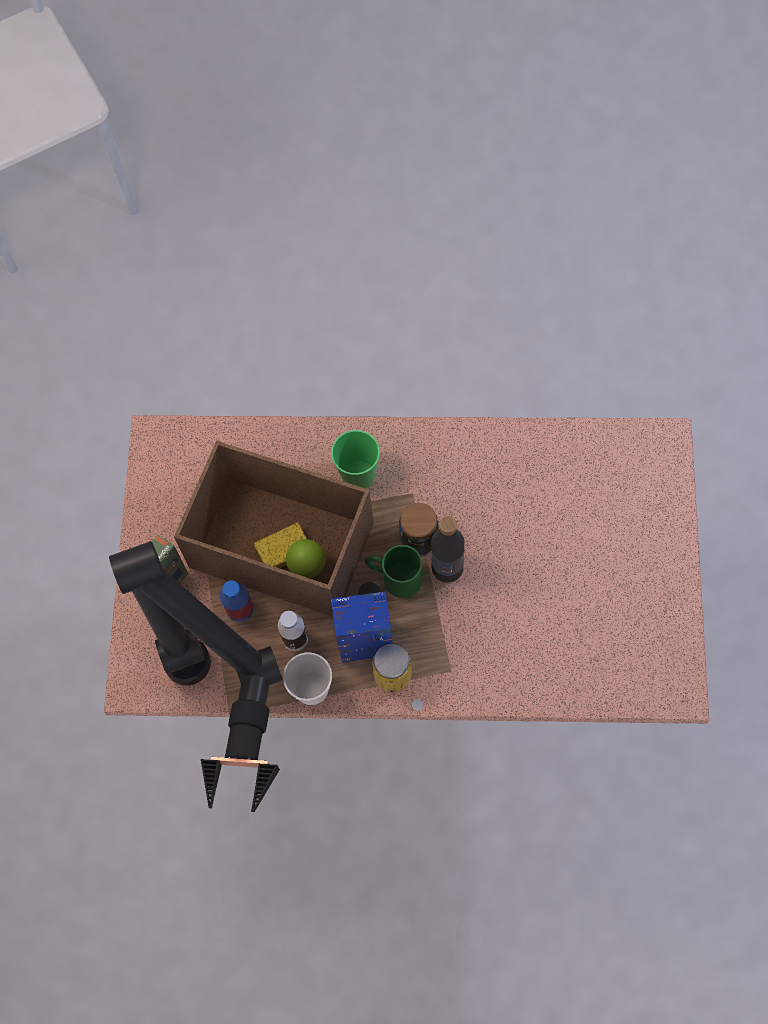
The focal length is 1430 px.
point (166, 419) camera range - 2.84 m
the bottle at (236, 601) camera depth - 2.59 m
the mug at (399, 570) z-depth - 2.70 m
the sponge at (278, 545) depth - 2.69 m
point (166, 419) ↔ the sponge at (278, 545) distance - 0.37 m
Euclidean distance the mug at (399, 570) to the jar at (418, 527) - 0.11 m
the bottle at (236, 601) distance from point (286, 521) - 0.23 m
